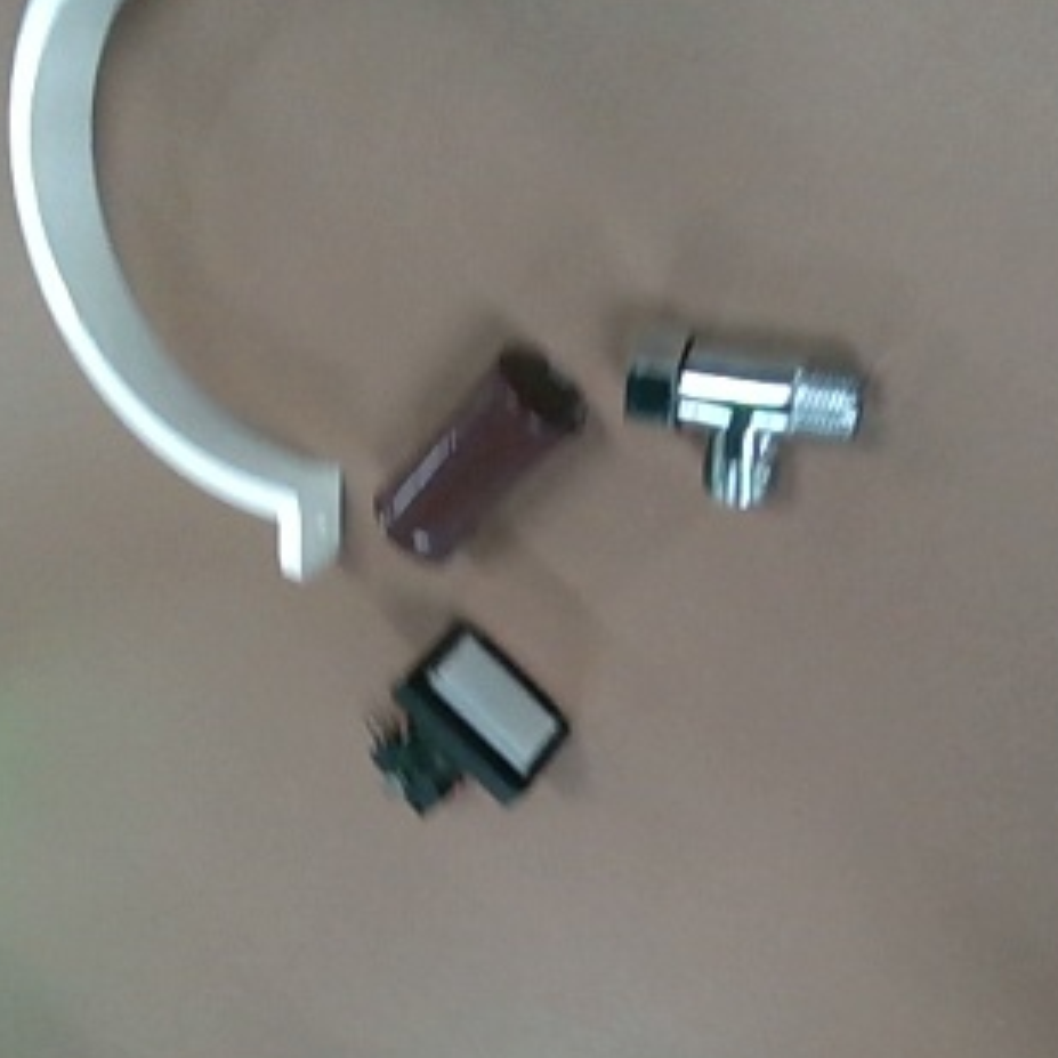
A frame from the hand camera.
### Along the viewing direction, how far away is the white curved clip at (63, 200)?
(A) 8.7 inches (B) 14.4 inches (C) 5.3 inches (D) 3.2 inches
B

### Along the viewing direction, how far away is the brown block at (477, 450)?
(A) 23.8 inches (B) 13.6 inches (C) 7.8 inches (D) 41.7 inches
B

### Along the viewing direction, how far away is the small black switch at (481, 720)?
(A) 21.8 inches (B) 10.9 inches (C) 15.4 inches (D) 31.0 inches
C

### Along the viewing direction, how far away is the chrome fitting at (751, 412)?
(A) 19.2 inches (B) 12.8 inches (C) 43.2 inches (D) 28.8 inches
B

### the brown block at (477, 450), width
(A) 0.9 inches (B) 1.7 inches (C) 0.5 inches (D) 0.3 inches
A

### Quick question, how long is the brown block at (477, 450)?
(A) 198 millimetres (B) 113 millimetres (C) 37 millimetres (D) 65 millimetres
D

